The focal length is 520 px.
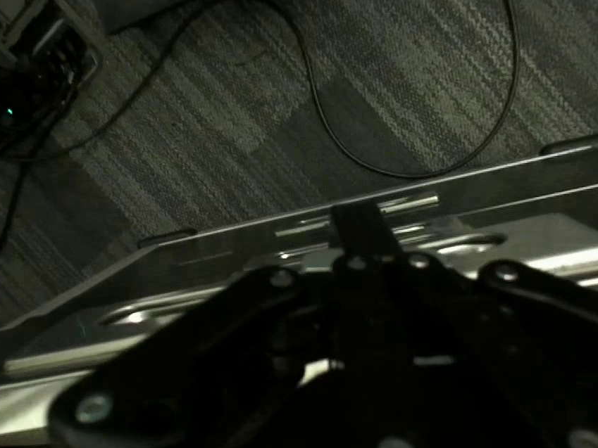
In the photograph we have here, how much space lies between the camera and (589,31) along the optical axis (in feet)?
2.963

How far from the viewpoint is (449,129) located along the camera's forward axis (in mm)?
963

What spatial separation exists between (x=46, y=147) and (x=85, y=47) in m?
0.231

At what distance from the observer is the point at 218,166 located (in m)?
1.046

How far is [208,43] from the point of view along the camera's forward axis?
3.304ft

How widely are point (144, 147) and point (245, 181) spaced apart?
0.743 feet

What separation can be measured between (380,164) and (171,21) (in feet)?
1.619

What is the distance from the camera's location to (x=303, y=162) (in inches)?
40.00

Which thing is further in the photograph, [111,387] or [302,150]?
[302,150]

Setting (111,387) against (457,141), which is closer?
(111,387)

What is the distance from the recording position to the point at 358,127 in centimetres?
98.9

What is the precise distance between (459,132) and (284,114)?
1.085 feet

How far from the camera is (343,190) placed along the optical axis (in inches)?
39.88

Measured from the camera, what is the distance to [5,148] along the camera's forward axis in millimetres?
1112

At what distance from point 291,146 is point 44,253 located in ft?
2.000

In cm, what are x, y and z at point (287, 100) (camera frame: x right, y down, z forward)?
(-2.3, -24.0, 100.0)

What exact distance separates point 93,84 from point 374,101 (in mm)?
574

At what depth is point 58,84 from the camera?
105.0cm

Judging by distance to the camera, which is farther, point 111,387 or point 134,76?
point 134,76

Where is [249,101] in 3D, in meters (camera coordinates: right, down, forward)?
(-0.097, -0.241, 1.013)

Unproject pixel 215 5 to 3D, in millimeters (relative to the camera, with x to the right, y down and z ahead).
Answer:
(-162, -422, 994)
